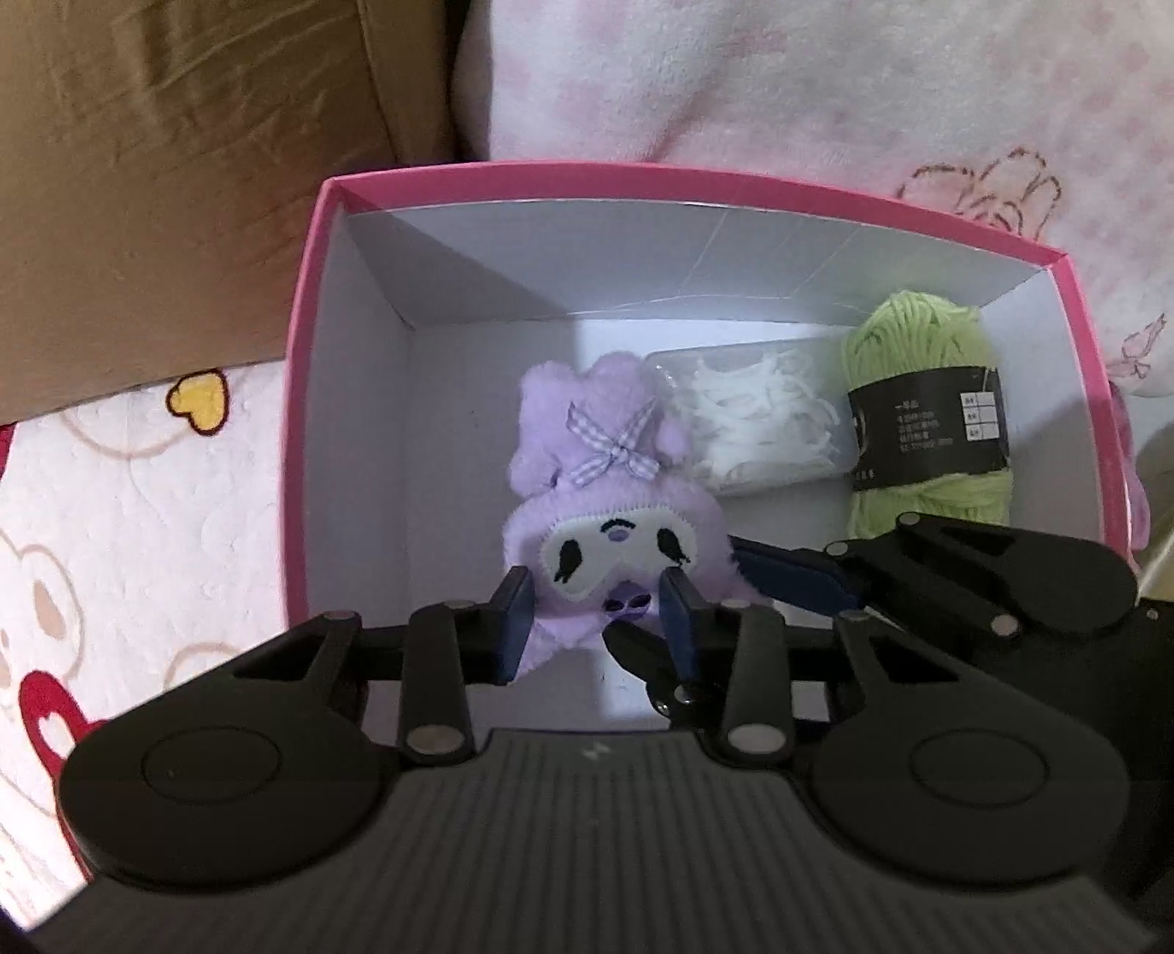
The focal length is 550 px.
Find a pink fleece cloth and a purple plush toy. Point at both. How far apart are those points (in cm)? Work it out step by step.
Pink fleece cloth: pixel (808, 87), depth ≈ 12.1 cm
Purple plush toy: pixel (607, 484), depth ≈ 16.0 cm
Gap in the image plane ≈ 12.6 cm
Depth gap = 16.0 - 12.1 = 3.9 cm
Straight-line distance = √(gap in the image plane² + depth gap²) = √(12.6² + 3.9²) = 13.2 cm
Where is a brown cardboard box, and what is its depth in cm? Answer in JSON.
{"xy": [182, 184], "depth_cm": 10.7}
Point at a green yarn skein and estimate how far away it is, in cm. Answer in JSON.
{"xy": [924, 410], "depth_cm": 17.8}
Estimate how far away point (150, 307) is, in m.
0.145
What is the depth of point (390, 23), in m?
0.107
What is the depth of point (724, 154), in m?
0.148
